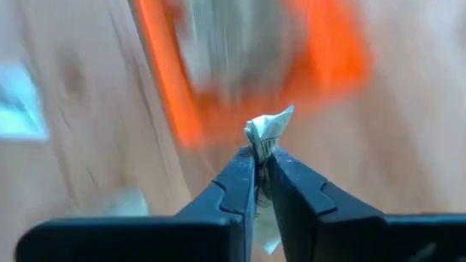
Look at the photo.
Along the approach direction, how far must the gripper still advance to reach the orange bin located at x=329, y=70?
105 millimeters
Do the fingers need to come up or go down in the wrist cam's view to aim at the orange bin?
Up
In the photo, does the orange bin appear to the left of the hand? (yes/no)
No
